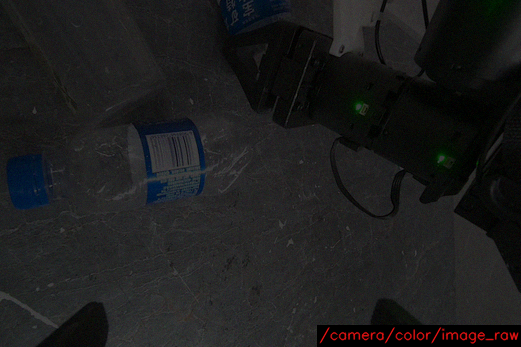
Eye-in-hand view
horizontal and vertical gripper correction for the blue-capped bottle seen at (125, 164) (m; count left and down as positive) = +0.071, -0.010
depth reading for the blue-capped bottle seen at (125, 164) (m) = 0.173
